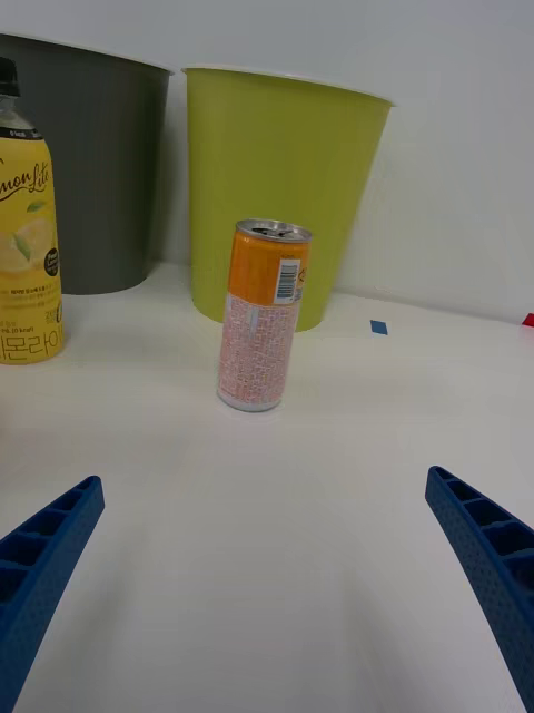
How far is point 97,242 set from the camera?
45.4 cm

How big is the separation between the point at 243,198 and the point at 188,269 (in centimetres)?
22.7

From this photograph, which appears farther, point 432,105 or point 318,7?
point 432,105

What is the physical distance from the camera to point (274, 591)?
207 mm

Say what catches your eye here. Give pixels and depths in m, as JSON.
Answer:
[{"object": "yellow bottle", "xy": [27, 240], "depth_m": 0.302}, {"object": "orange-pink can", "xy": [261, 316], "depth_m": 0.291}, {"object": "gray bin", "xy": [94, 166], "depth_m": 0.413}, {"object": "tabletop", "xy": [278, 534], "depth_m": 0.237}, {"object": "light green bin", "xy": [280, 189], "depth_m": 0.385}]

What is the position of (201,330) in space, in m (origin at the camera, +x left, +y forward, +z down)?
(0.064, 0.444, -0.028)

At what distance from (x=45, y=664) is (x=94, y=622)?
0.070 ft

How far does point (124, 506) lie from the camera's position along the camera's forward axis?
0.777 ft

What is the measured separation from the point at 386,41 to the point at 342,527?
507mm

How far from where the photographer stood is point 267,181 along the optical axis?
0.381 meters

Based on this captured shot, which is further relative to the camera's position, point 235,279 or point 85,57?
point 85,57

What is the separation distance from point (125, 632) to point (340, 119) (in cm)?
37.9

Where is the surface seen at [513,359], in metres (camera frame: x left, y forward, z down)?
(-0.284, 0.496, 0.002)

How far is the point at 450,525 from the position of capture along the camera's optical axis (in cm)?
12.7

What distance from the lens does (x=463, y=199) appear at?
54.4 centimetres

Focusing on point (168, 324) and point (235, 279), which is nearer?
point (235, 279)

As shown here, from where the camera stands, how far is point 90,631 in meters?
0.179

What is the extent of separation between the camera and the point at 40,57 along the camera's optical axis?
0.351 metres
